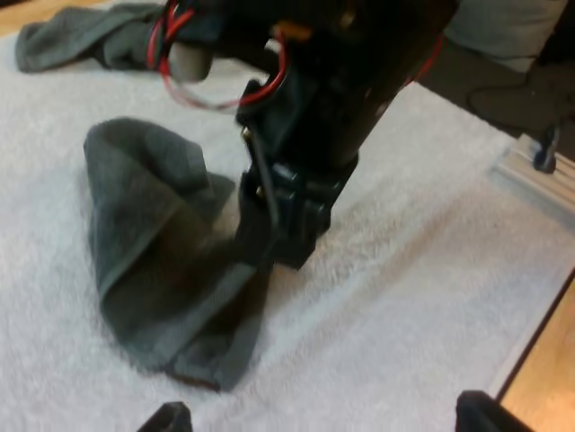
Input: Measure the straight-line distance from pixel (x=225, y=206) to pixel (x=509, y=96). In mm, please. Number only.
Output: 830
Input: How far is pixel (x=509, y=96) from me, looking through this camera, in mm? Number only.
Output: 1109
Input: Check whether the distance from the camera to pixel (x=41, y=320) exceeds 700 millimeters.
Output: No.
Input: From the camera, how far is pixel (x=123, y=346), in mm? Number only.
Output: 386
Input: For the log: distance between pixel (x=150, y=171) and pixel (x=412, y=409), in mm? Number only.
Output: 272
Input: What's the depth to pixel (x=412, y=331), in mm? Number only.
Output: 440
